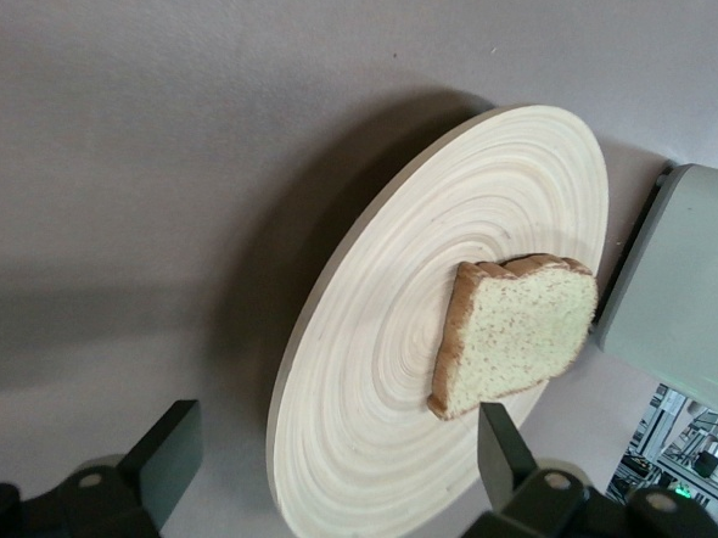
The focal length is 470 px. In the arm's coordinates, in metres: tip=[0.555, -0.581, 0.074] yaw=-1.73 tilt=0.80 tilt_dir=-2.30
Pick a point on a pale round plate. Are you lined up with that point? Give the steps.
Pale round plate: at (363, 464)
Spot straight below the gripper: (283, 375)
Error right in the image ≈ 0.054 m
Error up in the image ≈ -0.116 m
Image right, in the arm's axes = (cos(yaw), sin(yaw)) = (cos(-1.73), sin(-1.73)) = (-0.159, -0.987)
Image up, in the arm's axes = (-sin(yaw), cos(yaw)) = (0.987, -0.159)
Move = error right × image right + error up × image up = 0.054 × (-0.159, -0.987) + (-0.116) × (0.987, -0.159) = (-0.123, -0.035) m
New position = tip + move = (0.555, -0.581) + (-0.123, -0.035) = (0.432, -0.616) m
Length of the move = √((-0.123)² + (-0.035)²) = 0.128 m
Lined up (within 0.02 m)? 0.128 ≥ 0.02, so no
